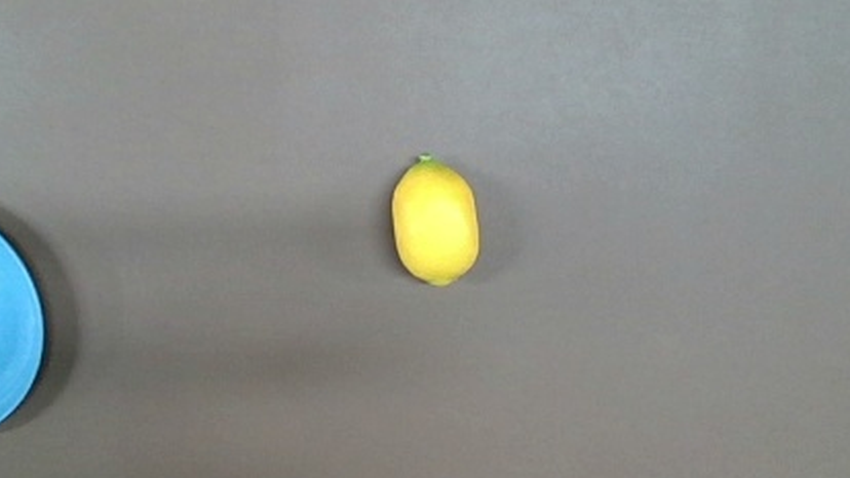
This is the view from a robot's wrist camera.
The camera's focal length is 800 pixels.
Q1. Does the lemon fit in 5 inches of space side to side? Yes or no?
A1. yes

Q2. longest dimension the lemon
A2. 3.6 inches

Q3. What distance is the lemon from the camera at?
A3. 21.2 inches

